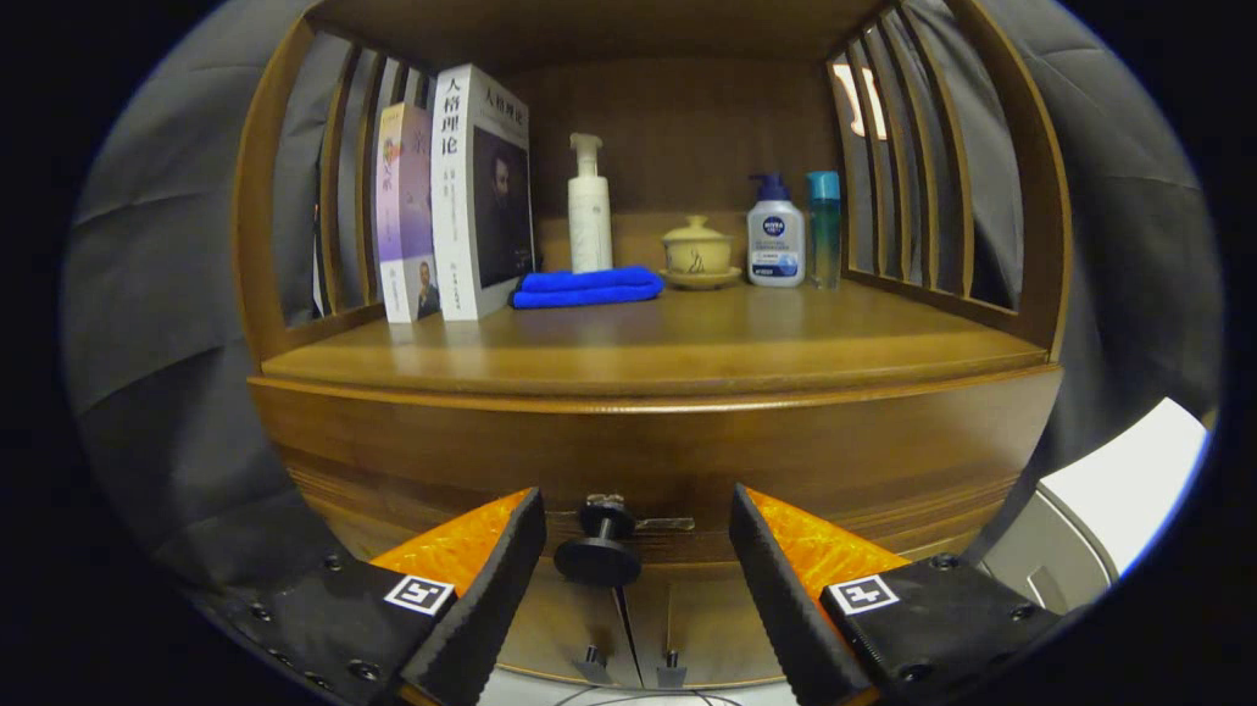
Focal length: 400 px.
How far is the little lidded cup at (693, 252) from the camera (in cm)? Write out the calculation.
Actual size ≈ 6.7 cm
Edge pixels: (665, 253), (733, 251)
Size in the image = sqrt((733 - 665)^2 + (253 - 251)^2) = 68 px
Depth = focal length * actual size / size in the image = 400 * 6.7 / 68 = 39.4 cm
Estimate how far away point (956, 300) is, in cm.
23.9
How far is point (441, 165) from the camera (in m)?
0.268
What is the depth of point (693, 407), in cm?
15.3
